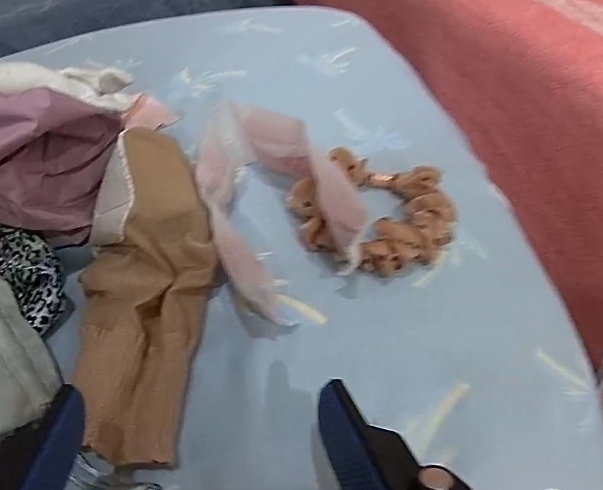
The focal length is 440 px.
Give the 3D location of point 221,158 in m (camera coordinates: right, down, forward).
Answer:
(-0.035, -0.039, 0.195)

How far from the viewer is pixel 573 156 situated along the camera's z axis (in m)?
0.310

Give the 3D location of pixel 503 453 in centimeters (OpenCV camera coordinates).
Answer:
(8.1, 7.4, 14.3)

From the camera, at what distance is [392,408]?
0.154m

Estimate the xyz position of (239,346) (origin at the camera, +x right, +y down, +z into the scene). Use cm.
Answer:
(-2.3, 3.9, 16.6)

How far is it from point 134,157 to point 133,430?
0.103 m

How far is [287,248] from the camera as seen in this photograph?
0.197 meters

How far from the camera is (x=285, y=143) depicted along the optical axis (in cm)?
19.4

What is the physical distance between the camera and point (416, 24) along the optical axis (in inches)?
15.79

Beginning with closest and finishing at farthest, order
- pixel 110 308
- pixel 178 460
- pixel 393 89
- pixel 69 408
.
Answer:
pixel 69 408
pixel 178 460
pixel 110 308
pixel 393 89

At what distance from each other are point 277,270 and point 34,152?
0.365 feet

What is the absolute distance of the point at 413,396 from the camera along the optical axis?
0.514 feet

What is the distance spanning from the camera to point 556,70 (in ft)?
0.965

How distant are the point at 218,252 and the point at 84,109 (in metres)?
0.078

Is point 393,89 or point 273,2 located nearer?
point 393,89

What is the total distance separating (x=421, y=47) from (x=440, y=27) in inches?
1.47

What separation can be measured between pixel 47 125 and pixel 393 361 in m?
0.157

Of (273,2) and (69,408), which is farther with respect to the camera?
(273,2)

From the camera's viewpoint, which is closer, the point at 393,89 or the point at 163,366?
the point at 163,366

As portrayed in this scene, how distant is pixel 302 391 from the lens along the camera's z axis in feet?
0.512

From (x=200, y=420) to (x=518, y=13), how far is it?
391 mm

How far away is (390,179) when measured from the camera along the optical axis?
0.715 feet

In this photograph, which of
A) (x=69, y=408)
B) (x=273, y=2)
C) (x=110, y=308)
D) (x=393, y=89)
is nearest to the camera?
(x=69, y=408)
